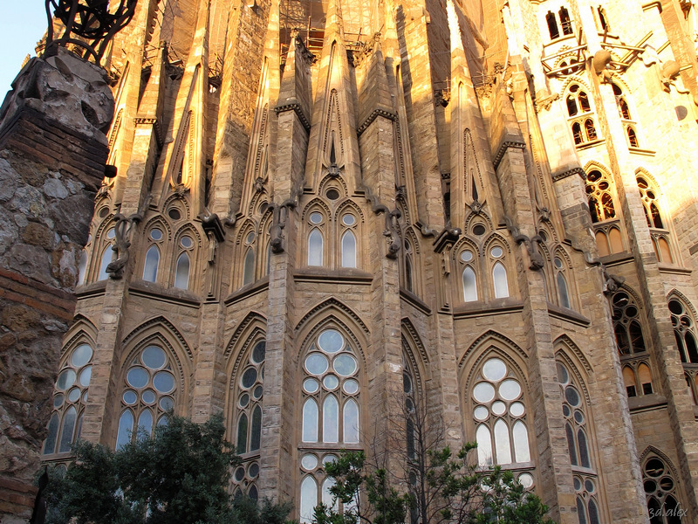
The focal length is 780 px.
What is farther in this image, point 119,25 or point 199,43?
point 199,43

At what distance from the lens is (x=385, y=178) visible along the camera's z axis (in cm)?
1892

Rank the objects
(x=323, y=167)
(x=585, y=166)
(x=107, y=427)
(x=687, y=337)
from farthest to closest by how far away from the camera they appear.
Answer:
(x=585, y=166), (x=687, y=337), (x=323, y=167), (x=107, y=427)

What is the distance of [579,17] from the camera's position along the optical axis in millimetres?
31281

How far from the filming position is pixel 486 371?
1864cm

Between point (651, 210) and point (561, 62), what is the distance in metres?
8.19

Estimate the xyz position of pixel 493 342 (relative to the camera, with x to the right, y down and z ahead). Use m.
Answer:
(3.50, 1.96, 18.88)

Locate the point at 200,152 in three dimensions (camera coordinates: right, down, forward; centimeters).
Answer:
(-407, -299, 2128)

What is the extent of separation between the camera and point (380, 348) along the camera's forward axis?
16.4 m

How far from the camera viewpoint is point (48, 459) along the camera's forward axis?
16.6 metres

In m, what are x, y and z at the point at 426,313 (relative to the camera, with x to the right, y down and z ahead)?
(1.87, 1.26, 18.84)

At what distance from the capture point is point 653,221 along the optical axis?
1000 inches

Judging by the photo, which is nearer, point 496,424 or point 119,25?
point 119,25

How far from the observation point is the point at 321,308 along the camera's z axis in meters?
17.3

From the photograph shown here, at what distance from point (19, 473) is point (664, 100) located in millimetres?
26370

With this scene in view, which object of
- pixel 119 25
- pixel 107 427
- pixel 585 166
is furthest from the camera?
pixel 585 166

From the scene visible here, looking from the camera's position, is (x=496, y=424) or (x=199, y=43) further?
(x=199, y=43)

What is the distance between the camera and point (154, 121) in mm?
21203

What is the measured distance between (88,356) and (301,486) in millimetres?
6085

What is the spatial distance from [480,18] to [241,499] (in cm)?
2793

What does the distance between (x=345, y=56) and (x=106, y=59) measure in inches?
300

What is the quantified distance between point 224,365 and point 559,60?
19983mm

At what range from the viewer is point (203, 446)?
1149 cm
